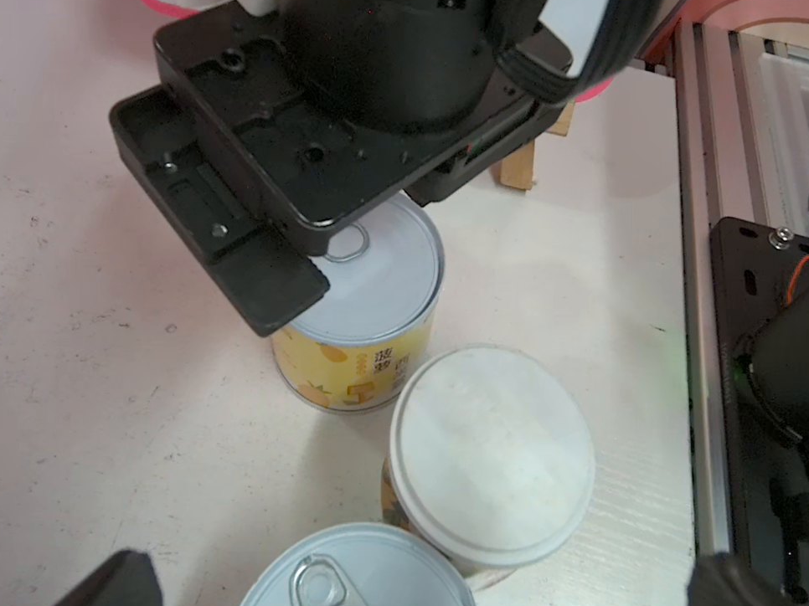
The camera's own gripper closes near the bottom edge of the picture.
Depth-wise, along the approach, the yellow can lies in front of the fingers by 11.0 cm.
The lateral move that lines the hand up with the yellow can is 2.7 cm to the left.
